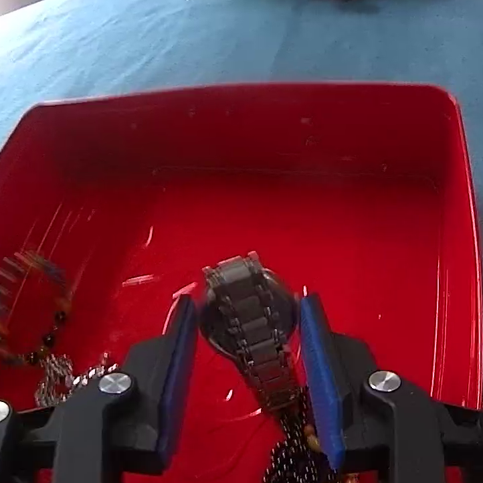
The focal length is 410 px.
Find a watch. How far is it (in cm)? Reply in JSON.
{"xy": [249, 312], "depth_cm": 11.3}
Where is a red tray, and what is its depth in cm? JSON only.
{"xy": [346, 186], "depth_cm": 22.3}
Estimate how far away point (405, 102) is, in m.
0.171
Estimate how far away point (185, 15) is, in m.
0.386
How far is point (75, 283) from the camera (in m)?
0.230
